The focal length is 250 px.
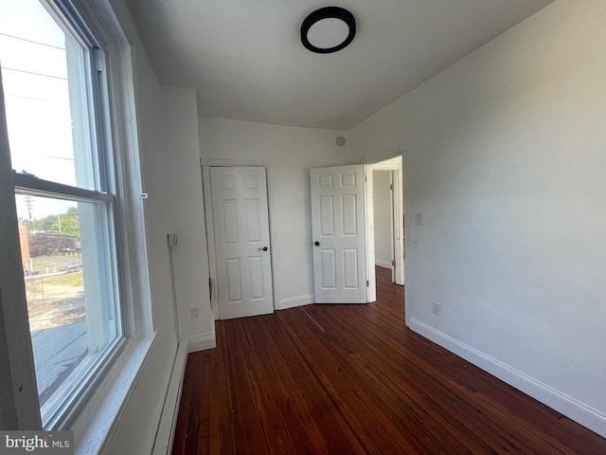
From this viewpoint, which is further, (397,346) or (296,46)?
(397,346)

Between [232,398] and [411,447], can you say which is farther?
[232,398]

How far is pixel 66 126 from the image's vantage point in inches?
37.6

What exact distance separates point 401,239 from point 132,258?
4.04 meters

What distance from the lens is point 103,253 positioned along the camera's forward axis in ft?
3.81

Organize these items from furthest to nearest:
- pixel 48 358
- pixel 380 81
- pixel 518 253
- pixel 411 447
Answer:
pixel 380 81 > pixel 518 253 > pixel 411 447 > pixel 48 358

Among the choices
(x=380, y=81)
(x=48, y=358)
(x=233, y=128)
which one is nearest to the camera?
(x=48, y=358)

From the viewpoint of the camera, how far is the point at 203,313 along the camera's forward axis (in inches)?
99.7

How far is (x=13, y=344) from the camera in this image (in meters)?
0.53

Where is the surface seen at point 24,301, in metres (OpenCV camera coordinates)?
(-0.63, 0.17, 0.57)

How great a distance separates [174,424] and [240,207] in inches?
89.1

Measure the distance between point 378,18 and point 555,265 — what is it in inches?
76.2

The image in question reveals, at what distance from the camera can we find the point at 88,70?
1.15m

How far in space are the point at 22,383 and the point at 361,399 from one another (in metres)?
1.84

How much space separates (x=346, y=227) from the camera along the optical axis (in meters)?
3.60

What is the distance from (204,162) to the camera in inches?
122

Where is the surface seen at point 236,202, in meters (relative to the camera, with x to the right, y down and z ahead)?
(-0.86, -0.32, 3.27)

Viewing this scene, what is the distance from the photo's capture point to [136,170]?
1.34 metres

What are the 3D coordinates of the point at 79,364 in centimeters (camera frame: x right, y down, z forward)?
(-79, 48, 90)

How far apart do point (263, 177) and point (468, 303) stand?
261 cm

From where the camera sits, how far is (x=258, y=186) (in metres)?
3.34

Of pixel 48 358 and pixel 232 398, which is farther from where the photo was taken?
pixel 232 398

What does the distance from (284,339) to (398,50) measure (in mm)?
2812
